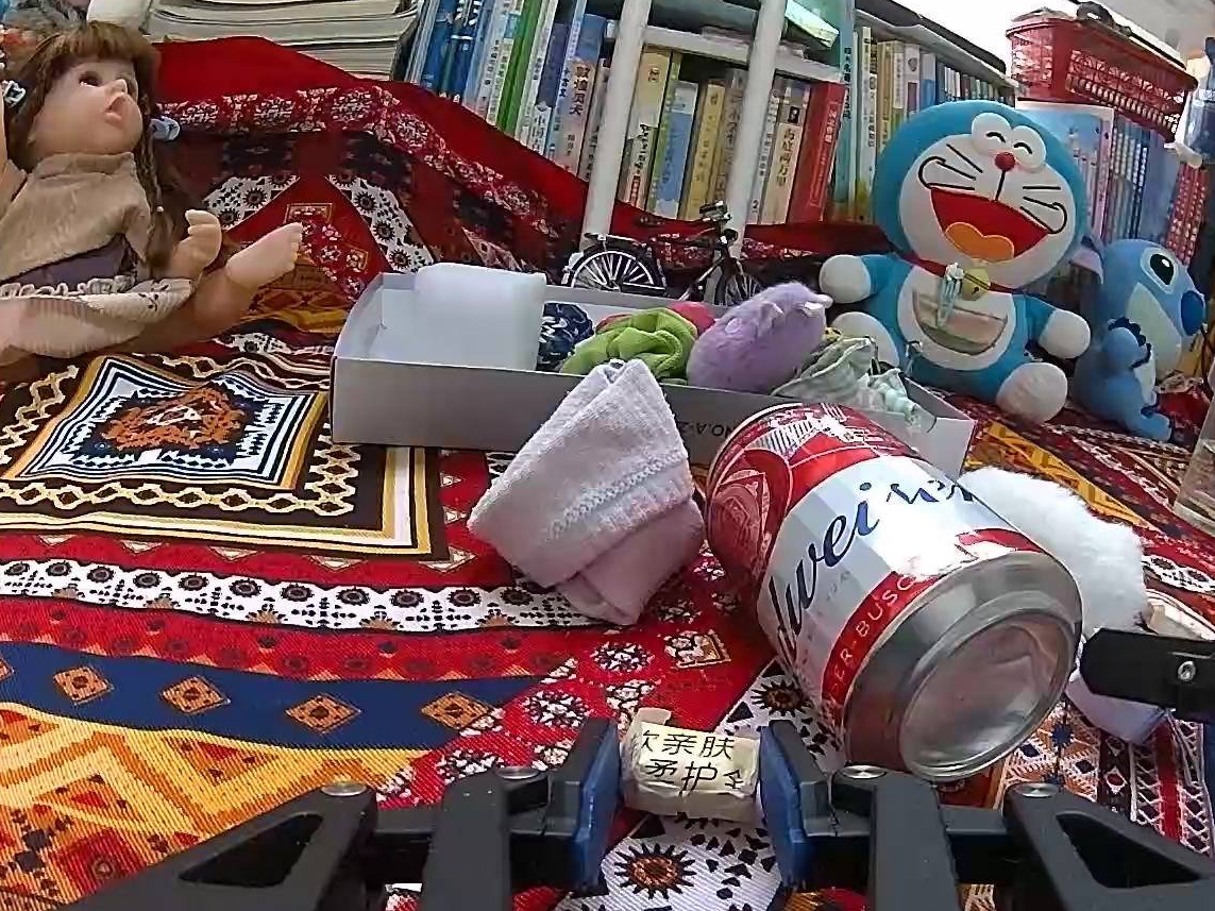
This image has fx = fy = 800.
**Question:** With col = int(2 * x / width), which index would the doll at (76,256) get, column 0 or column 1?
**Answer:** column 0

**Question:** If the wrist rolled 180 degrees so the camera is upside down, would the doll show up to the right or left of the green scrunchie?
**Answer:** right

